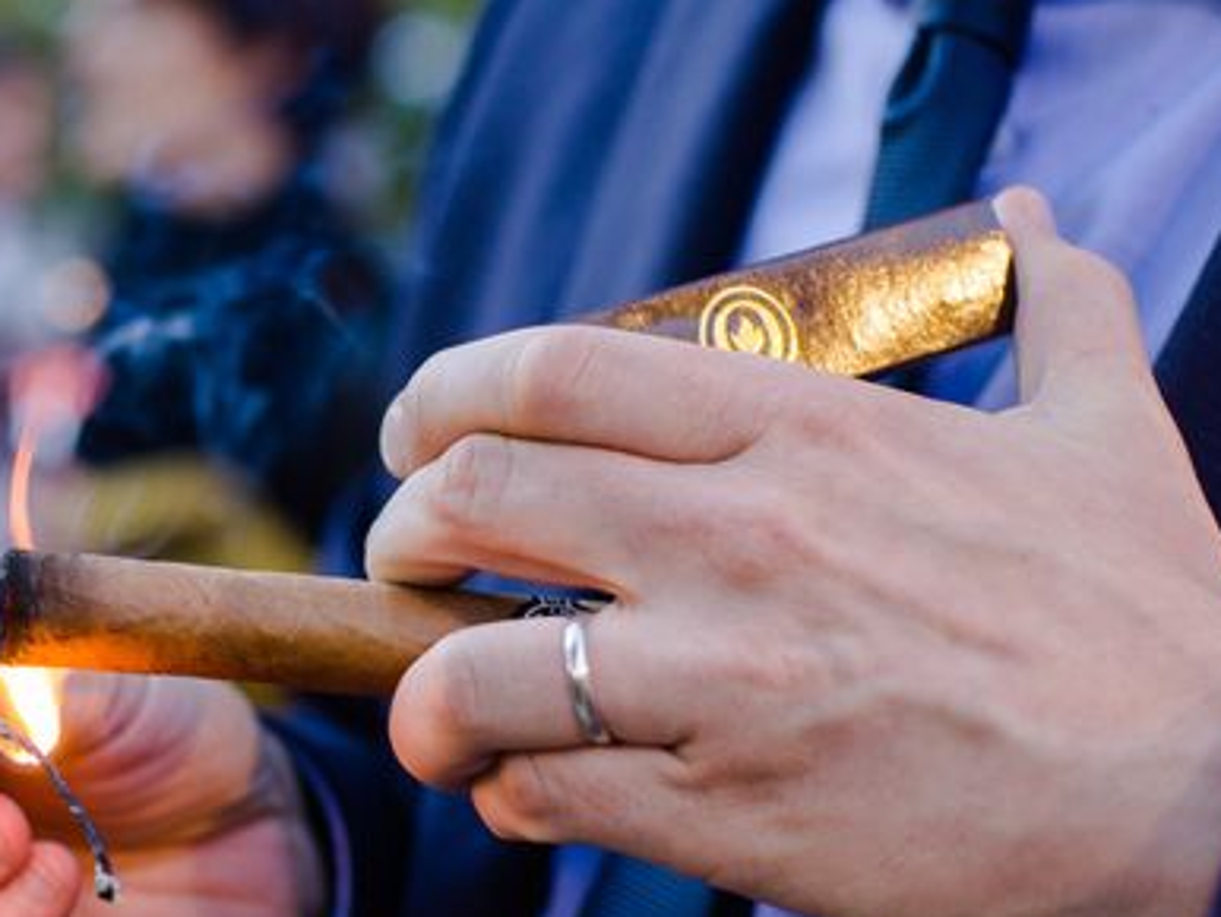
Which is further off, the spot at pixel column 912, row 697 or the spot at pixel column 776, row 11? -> I'd go with the spot at pixel column 776, row 11.
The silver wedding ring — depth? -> The depth is 46.4cm.
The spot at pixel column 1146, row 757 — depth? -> About 45.4cm.
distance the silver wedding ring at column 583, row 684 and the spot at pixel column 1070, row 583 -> It's about 7.5cm.
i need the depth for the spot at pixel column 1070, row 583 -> About 45.6cm.
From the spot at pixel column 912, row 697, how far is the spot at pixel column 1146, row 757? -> Around 3.6cm.
